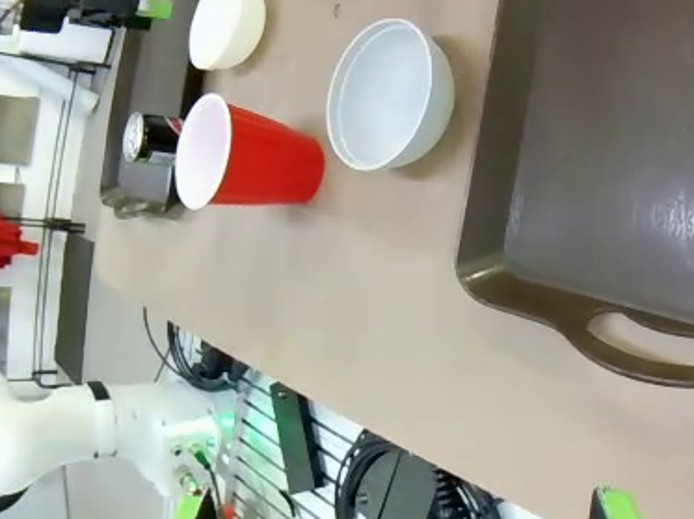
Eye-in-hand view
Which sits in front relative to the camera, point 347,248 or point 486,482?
point 486,482
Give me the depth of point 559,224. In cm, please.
40.5
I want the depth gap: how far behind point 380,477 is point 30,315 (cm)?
340.6
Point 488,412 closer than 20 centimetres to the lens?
no
